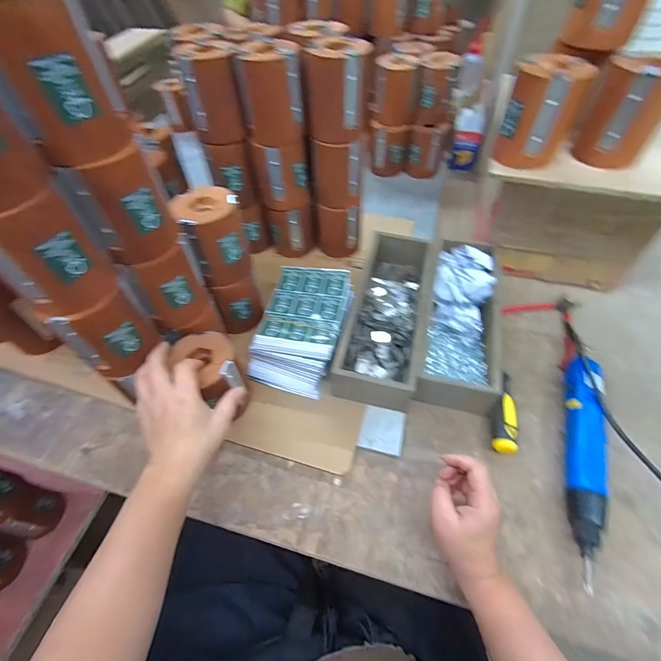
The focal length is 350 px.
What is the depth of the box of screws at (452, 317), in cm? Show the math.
Edges: (482, 245), (454, 409)
Actual span: about 24.1 cm
Span in the image = sqrt((482 - 454)^2 + (409 - 245)^2) = 166 px
Distance = focal length * actual span / span in the image = 350 * 24.1 / 166 = 50.8 cm
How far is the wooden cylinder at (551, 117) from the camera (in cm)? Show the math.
Edges: (567, 54), (510, 168)
Actual span: about 15.1 cm
Span in the image = sqrt((567 - 510)^2 + (168 - 54)^2) = 127 px
Distance = focal length * actual span / span in the image = 350 * 15.1 / 127 = 41.6 cm
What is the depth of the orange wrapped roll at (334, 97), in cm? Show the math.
Edges: (338, 37), (338, 144)
Actual span: about 14.4 cm
Span in the image = 144 - 37 = 107 px
Distance = focal length * actual span / span in the image = 350 * 14.4 / 107 = 47.1 cm
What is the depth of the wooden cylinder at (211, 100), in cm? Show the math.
Edges: (202, 44), (219, 145)
Actual span: about 14.0 cm
Span in the image = sqrt((219 - 202)^2 + (145 - 44)^2) = 102 px
Distance = focal length * actual span / span in the image = 350 * 14.0 / 102 = 48.0 cm
